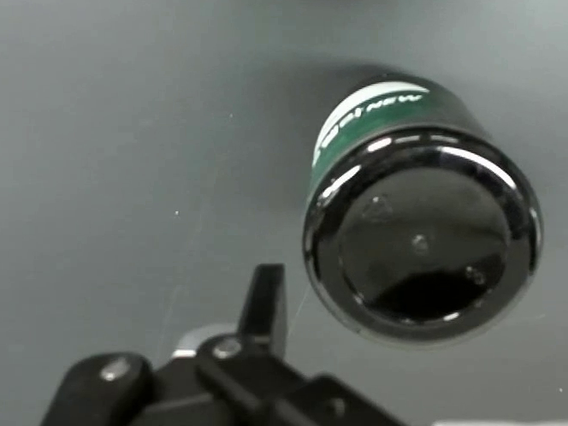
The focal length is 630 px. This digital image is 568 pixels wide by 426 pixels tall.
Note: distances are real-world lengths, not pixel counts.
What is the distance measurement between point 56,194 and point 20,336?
3.17 inches

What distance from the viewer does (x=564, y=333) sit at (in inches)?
11.57

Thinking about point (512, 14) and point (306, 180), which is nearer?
point (512, 14)

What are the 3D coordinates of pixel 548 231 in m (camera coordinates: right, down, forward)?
(0.120, 0.008, 0.276)

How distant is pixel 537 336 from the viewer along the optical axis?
0.972ft

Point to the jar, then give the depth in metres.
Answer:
(423,235), 0.162 metres

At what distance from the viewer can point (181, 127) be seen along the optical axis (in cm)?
27.8

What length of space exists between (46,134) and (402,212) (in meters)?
0.186

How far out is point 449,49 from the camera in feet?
0.831

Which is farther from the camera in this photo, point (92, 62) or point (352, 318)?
point (92, 62)

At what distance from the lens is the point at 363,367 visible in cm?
31.3

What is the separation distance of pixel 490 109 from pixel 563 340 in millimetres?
122

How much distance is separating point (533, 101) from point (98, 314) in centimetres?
22.5

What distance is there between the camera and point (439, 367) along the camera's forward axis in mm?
308

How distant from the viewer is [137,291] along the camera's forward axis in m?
0.309

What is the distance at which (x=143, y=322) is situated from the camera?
0.315 m

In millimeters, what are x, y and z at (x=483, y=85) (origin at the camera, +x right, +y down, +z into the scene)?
(84, -54, 256)

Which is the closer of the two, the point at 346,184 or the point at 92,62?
the point at 346,184
